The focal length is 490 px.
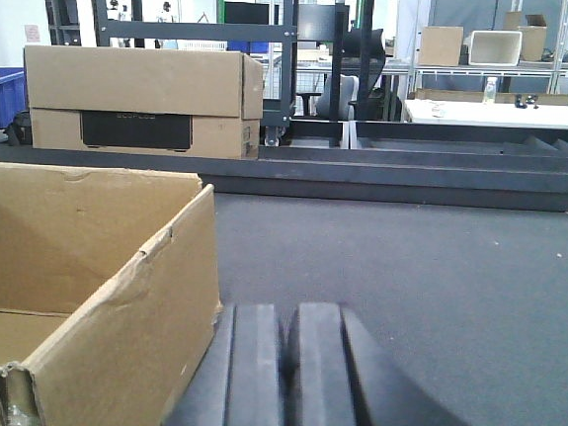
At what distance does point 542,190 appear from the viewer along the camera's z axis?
956 millimetres

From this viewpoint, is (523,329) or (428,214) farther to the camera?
(428,214)

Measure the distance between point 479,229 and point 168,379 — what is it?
2.139 feet

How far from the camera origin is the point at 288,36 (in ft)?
5.120

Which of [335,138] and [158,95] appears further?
[335,138]

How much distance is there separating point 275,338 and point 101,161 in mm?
1081

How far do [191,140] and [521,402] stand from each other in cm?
79.3

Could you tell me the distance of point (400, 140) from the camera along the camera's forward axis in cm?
182.7

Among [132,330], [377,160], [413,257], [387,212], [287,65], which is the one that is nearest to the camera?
[132,330]

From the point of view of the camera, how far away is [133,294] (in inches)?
13.48

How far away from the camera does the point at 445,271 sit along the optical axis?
2.432 ft

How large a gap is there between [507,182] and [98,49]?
2.826 ft

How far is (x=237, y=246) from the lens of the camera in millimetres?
808

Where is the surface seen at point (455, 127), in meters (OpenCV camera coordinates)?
(0.642, -0.318, 1.830)

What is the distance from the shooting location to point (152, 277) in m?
0.374

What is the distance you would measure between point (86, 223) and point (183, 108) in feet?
1.706

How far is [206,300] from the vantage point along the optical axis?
51.7 cm

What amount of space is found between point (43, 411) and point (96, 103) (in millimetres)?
909

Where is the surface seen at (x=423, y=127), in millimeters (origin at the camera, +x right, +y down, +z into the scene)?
(521, -322, 1827)

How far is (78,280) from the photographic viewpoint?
594 millimetres

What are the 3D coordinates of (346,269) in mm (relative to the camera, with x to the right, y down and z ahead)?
(94, 85, 741)

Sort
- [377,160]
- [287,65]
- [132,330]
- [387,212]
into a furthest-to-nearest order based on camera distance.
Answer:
[287,65] > [377,160] > [387,212] > [132,330]
